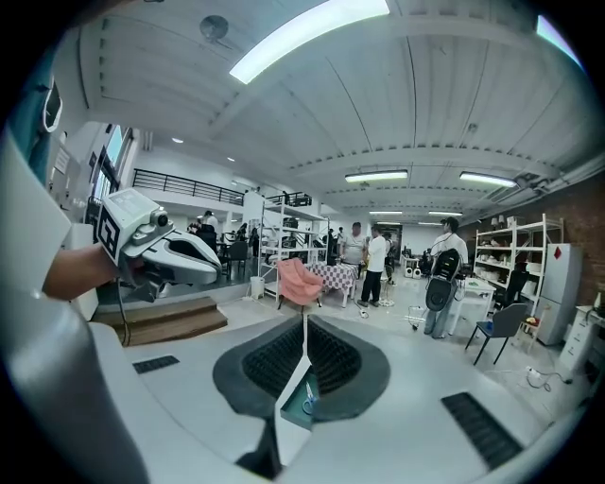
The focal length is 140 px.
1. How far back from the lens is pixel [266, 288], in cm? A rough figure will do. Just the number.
313
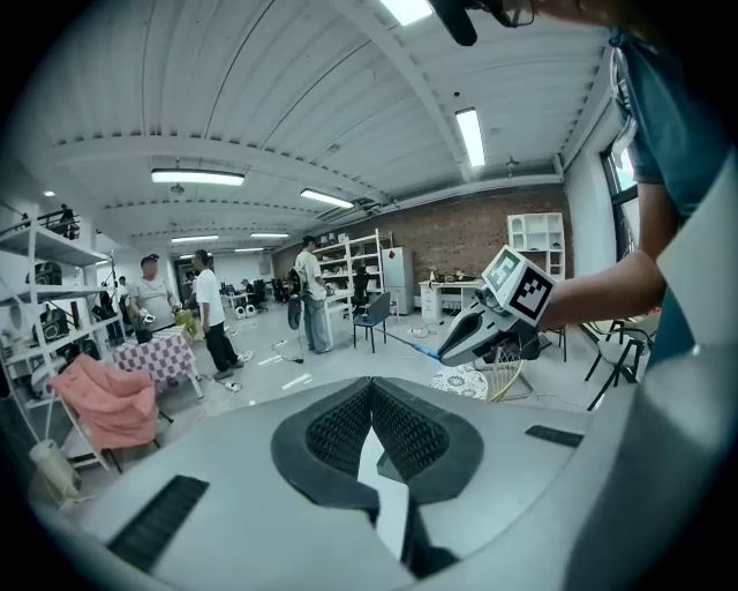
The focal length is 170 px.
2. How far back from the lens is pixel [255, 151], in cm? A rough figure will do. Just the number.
182
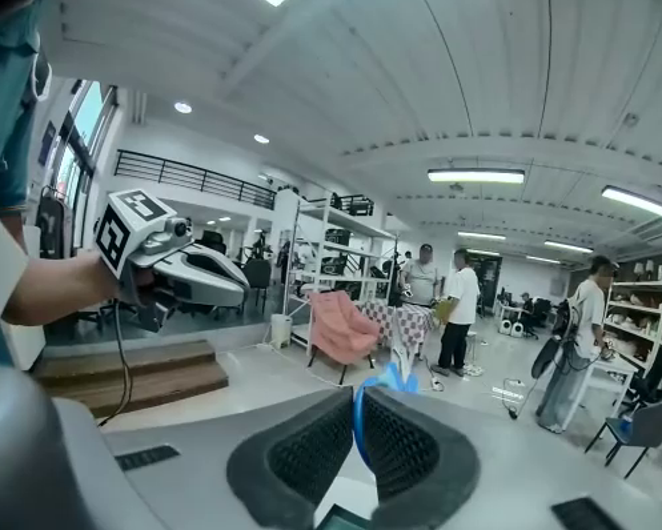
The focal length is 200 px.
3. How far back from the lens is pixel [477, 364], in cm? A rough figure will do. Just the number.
261
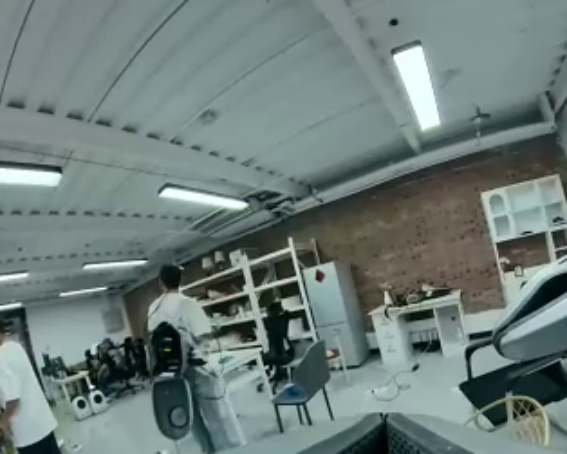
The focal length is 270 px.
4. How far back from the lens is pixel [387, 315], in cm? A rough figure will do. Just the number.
355
